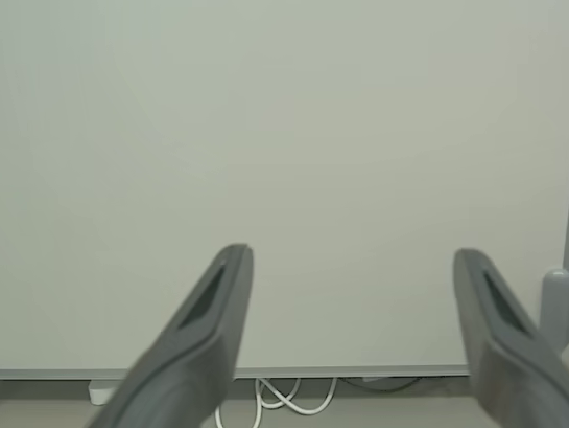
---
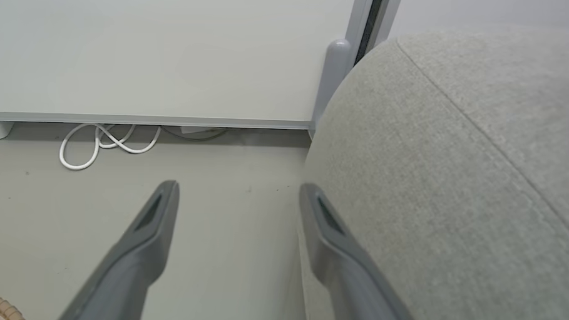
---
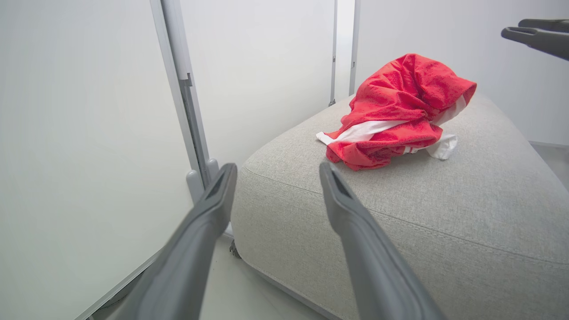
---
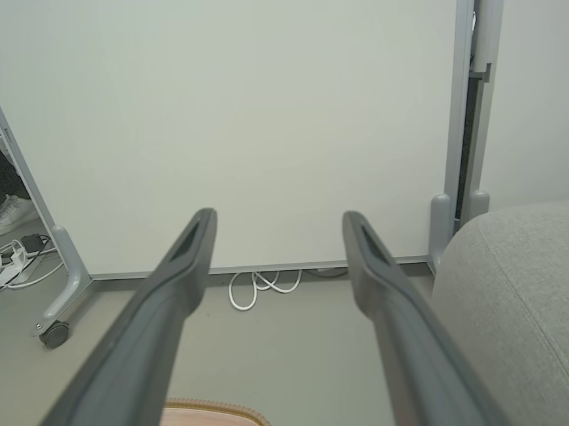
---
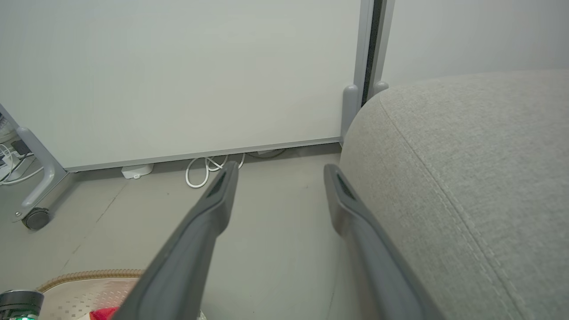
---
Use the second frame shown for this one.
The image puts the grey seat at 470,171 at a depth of 6 inches.
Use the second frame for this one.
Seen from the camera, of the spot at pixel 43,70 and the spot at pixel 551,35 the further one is the spot at pixel 43,70.
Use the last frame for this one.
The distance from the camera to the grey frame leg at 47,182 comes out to 25 inches.
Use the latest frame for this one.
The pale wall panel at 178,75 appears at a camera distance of 21 inches.
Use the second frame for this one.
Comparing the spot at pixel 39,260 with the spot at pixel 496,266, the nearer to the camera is the spot at pixel 496,266.
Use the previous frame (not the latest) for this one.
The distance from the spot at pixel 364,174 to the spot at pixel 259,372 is 18 inches.
